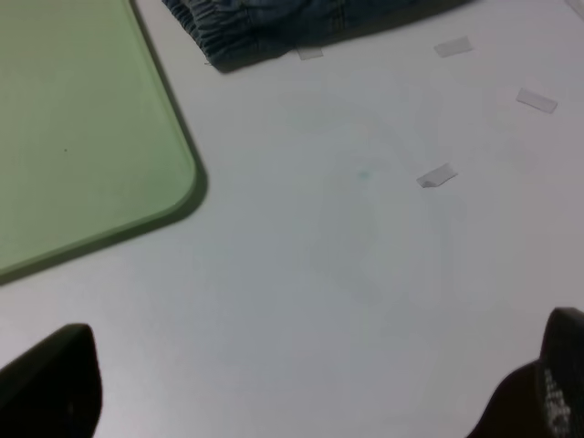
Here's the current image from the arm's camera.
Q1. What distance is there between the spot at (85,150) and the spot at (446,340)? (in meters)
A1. 0.293m

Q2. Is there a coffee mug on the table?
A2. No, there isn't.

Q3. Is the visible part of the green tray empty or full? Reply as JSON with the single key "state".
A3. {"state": "empty"}

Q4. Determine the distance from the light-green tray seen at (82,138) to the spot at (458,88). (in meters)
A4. 0.302m

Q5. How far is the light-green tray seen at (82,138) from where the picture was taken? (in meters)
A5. 0.429m

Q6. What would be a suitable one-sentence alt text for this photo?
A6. A wrist-camera view of a white tabletop with a pale green tray, some dark blue fabric and a few small strips of tape.

